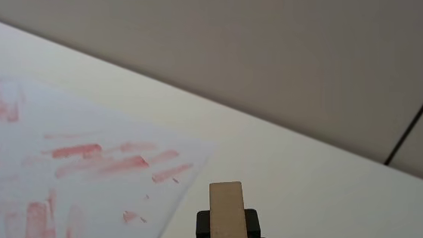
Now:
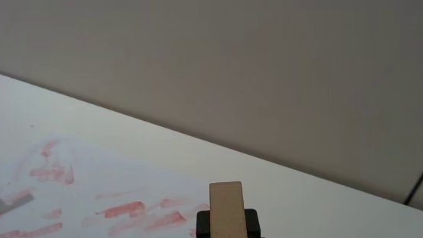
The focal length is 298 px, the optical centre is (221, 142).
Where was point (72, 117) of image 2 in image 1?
[24, 56]
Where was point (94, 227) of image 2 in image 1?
[38, 167]
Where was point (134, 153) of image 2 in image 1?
[94, 96]
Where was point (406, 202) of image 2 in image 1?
[386, 161]
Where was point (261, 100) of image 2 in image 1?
[240, 46]
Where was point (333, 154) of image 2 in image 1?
[313, 109]
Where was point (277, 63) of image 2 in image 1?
[259, 1]
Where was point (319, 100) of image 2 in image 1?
[302, 46]
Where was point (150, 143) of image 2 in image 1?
[114, 88]
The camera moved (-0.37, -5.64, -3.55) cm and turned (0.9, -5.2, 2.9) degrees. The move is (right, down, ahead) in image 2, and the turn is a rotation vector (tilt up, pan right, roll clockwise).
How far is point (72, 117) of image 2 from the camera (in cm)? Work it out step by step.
Match in image 1: (24, 56)
Lens distortion: small
Corrected for the turn = (24, 56) rotated by (-0.9, 5.2, -2.9) degrees = (58, 74)
Shift in y = 74 - 117 = -43 px
Pixels from centre = 74 - 142 = -68 px
Depth = (focal length · move down - pixels from centre · move ahead) / shift = (298 · (-5.64) - (-68) · (-3.55)) / (-43) = (-1680.72 - 241.4) / (-43) = -1922.12 / (-43) = 44.7 cm
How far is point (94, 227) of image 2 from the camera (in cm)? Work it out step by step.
Match in image 1: (38, 167)
Lens distortion: small
Corrected for the turn = (38, 167) rotated by (-0.9, 5.2, -2.9) degrees = (75, 179)
Shift in y = 179 - 227 = -48 px
Pixels from centre = 179 - 142 = 37 px
Depth = (focal length · move down - pixels from centre · move ahead) / shift = (298 · (-5.64) - 37 · (-3.55)) / (-48) = (-1680.72 - (-131.35)) / (-48) = -1549.37 / (-48) = 32.3 cm
